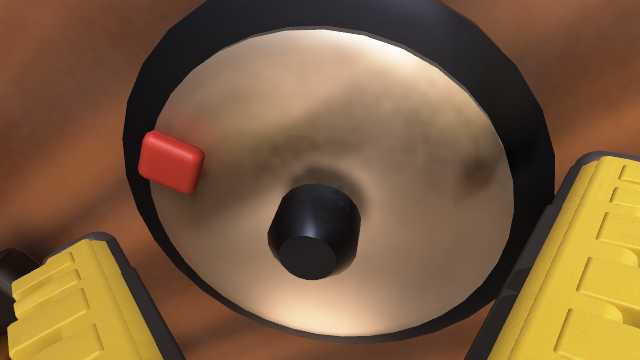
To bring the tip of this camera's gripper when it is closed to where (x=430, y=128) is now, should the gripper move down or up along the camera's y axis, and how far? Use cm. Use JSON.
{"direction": "up", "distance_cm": 3.0}

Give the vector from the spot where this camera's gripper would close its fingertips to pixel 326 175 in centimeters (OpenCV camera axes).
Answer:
(-0.3, -1.8, 0.9)

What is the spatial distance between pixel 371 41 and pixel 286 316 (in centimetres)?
10.3

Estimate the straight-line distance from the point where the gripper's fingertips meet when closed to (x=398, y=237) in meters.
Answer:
0.025

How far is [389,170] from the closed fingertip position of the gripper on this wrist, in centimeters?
2.4

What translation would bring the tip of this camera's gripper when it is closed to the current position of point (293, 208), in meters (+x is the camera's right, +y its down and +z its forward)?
(-0.012, -0.009, 0.002)

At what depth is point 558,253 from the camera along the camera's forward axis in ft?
0.247

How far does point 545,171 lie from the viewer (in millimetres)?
121

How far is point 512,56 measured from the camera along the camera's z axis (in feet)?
0.440

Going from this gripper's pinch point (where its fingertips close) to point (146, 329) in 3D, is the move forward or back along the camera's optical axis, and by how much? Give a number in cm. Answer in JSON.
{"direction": "back", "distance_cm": 3.5}

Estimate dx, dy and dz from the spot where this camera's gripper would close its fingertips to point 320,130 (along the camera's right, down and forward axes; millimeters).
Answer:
(-5, -30, 1)

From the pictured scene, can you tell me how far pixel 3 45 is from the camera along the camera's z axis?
163 mm

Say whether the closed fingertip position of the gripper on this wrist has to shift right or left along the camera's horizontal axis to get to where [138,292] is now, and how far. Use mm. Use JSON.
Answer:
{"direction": "left", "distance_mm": 43}

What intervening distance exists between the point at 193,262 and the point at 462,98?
105 millimetres

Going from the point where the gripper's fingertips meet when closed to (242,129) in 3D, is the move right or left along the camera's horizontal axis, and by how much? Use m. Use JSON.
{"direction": "left", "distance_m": 0.027}

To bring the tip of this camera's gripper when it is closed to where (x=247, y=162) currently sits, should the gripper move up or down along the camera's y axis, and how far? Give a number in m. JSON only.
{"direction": "up", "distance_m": 0.021}

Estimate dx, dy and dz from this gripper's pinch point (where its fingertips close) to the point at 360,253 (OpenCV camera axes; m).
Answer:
(0.008, 0.007, 0.022)

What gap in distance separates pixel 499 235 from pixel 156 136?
0.102m

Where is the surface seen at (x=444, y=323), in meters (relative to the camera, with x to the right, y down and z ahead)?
(0.045, 0.052, 0.159)

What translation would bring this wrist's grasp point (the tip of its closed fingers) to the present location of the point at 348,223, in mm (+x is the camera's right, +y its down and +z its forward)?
(3, -4, 3)
